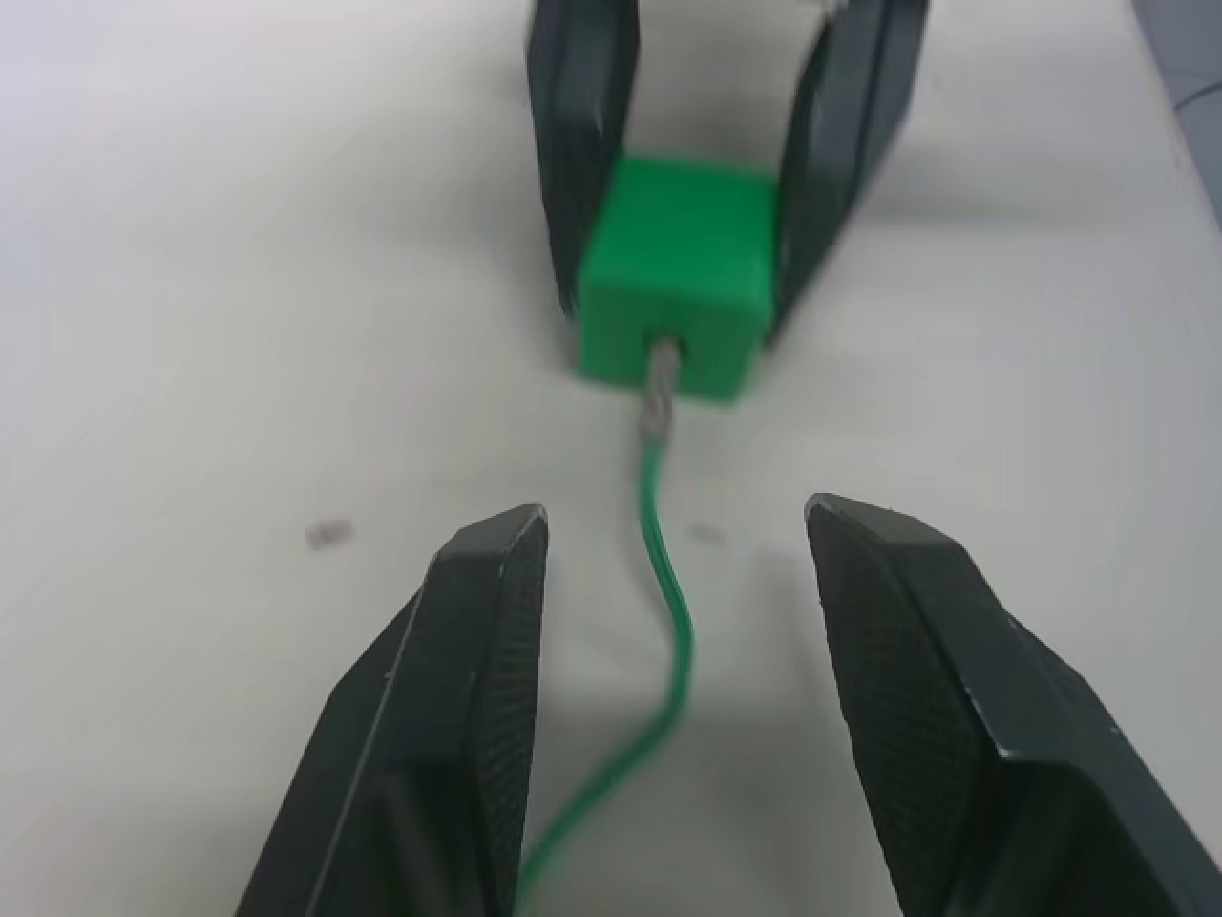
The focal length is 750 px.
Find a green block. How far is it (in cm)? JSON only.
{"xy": [676, 266], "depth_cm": 11.2}
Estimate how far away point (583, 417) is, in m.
0.122
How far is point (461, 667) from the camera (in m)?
0.064
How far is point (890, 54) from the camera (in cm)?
10.9
